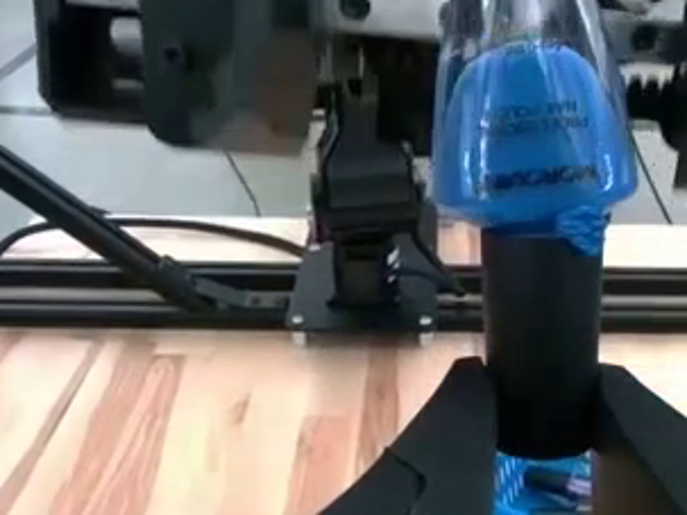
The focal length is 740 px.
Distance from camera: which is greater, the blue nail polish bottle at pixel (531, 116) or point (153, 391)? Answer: point (153, 391)
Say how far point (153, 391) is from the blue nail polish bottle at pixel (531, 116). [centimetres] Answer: 55.8 cm
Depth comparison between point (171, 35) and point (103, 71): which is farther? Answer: point (103, 71)
